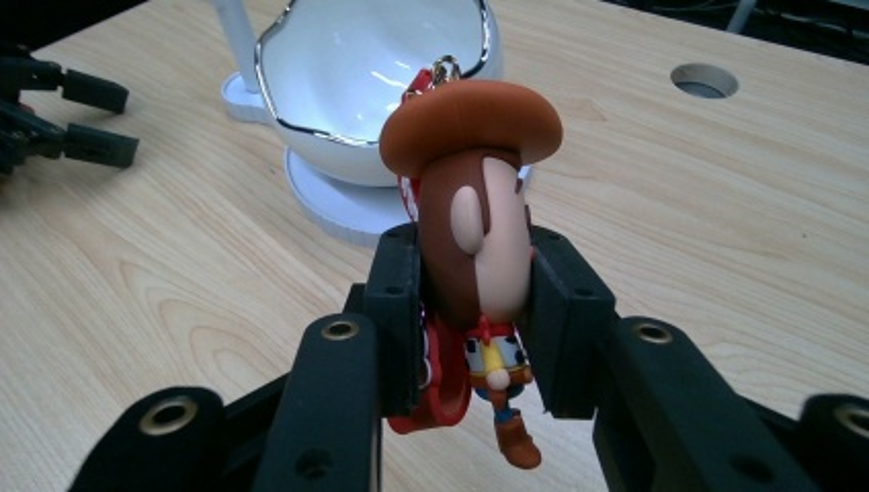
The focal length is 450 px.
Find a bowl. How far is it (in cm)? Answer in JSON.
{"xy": [345, 50], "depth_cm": 29.6}
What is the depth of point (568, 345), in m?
0.075
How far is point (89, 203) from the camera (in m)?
0.303
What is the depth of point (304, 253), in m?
0.267
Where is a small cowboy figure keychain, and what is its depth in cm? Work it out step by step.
Location: (468, 128)
Endpoints: (452, 422), (474, 81)
Size in the image = √((474 - 452)² + (422 - 81)²) = 342 px
True size ≈ 6.6 cm
Distance from the camera = focal length · true size / size in the image = 450 · 6.6 / 342 = 8.7 cm
